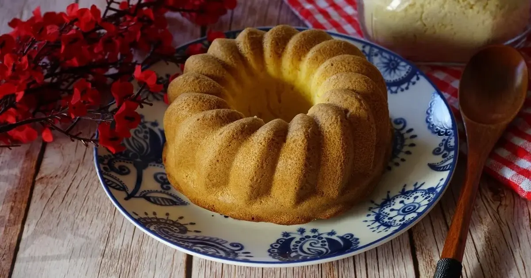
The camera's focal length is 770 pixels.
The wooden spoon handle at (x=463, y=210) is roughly 0.5 inches across.
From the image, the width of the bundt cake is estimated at 6.4 inches.
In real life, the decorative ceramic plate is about 9.9 inches long.
